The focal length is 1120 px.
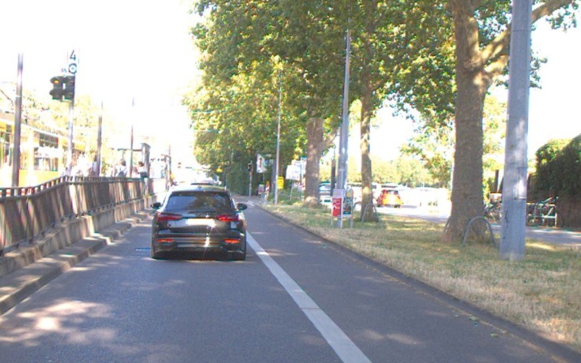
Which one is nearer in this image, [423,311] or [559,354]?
[559,354]

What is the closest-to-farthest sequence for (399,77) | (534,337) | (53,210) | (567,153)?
(534,337), (53,210), (399,77), (567,153)

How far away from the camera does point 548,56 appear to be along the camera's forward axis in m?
41.7

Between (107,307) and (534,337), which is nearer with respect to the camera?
(534,337)

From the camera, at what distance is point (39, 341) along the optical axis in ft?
33.9

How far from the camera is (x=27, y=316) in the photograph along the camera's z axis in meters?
12.1

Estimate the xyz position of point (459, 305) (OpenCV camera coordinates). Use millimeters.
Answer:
(2120, 1487, 14284)

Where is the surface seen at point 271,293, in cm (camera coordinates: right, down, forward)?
(-27, 144, 1519)

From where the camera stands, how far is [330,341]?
10535 mm

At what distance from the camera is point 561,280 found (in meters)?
17.1

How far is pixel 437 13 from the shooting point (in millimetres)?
33700

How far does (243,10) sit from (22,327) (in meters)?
31.9

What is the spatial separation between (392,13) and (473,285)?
25934mm

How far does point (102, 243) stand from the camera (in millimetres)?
25576

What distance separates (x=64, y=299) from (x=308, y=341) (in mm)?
4327

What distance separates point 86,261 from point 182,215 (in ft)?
6.51

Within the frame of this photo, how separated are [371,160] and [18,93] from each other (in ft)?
88.0

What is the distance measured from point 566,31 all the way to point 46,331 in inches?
1140

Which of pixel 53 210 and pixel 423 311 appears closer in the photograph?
pixel 423 311

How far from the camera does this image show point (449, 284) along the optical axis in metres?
15.4

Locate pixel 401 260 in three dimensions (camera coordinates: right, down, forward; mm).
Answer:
(1940, 1335, 19884)

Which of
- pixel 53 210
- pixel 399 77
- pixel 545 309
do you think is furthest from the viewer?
pixel 399 77

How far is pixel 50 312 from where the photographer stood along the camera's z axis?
12462 mm
